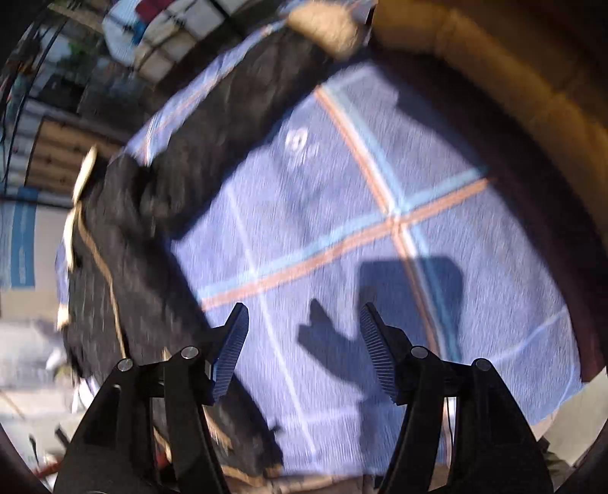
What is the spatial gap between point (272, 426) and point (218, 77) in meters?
0.496

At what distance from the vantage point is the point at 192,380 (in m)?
0.061

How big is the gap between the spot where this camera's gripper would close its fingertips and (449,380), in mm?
86

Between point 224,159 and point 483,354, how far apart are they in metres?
0.328

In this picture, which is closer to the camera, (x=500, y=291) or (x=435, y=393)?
(x=435, y=393)

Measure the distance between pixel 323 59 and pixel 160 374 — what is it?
28.4 cm

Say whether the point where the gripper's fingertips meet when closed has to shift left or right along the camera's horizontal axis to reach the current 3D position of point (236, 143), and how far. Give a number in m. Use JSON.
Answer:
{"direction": "left", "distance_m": 0.072}

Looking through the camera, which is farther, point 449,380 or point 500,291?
point 500,291

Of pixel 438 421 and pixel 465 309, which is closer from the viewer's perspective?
pixel 438 421

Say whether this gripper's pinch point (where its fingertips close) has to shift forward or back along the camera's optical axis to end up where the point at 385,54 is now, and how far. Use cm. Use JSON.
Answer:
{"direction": "forward", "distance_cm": 5.9}

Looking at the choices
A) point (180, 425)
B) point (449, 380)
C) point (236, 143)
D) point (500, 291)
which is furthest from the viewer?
point (236, 143)

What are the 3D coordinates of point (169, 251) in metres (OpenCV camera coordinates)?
(-0.178, 0.005, 0.281)

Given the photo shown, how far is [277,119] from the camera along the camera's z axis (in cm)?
23.2

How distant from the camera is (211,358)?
0.234 ft

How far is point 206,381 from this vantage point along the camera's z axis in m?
0.064

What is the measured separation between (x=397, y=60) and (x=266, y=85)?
0.494ft

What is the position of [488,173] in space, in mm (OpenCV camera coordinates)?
(166, -65, 151)

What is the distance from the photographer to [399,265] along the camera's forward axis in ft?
0.587

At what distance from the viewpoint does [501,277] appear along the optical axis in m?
0.142

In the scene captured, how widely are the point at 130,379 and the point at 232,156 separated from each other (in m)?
0.241

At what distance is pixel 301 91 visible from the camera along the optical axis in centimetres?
21.7

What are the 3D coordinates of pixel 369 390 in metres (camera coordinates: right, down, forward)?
(0.062, 0.129, 0.177)

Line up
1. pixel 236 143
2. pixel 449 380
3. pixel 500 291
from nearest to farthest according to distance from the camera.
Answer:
pixel 449 380
pixel 500 291
pixel 236 143

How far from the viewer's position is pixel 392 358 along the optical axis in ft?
0.234

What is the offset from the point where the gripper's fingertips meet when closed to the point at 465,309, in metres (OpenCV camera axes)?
(0.134, 0.014, 0.024)

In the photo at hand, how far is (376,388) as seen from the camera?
0.570 feet

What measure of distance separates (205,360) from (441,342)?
17.8cm
